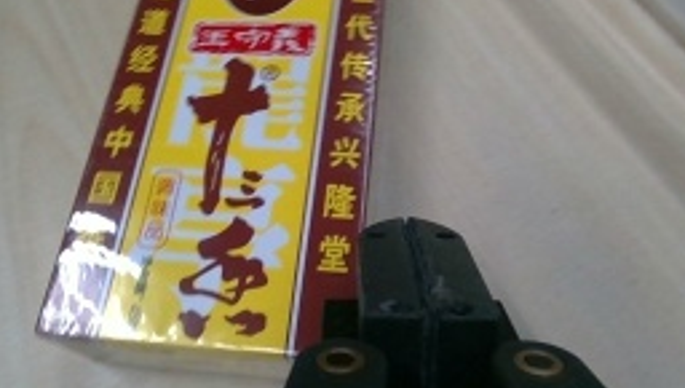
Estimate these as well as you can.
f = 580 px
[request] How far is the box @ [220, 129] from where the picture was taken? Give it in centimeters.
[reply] Depth: 12.7 cm.
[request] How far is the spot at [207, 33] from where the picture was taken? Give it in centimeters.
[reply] Depth: 13.9 cm.
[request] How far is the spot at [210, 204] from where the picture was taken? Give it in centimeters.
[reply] Depth: 11.9 cm.
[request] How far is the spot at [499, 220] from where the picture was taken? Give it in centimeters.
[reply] Depth: 13.4 cm.
